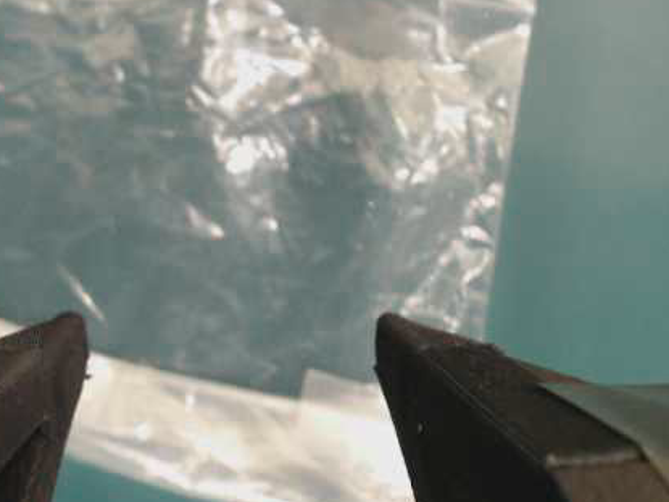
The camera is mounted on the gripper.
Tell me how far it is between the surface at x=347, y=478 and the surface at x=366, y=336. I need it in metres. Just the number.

0.042

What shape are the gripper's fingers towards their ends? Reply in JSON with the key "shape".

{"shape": "tapered"}

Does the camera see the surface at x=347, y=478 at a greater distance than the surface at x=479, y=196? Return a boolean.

False

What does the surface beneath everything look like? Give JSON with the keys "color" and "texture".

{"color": "teal", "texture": "smooth"}

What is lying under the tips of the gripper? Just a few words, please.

A clear, crinkled plastic bag

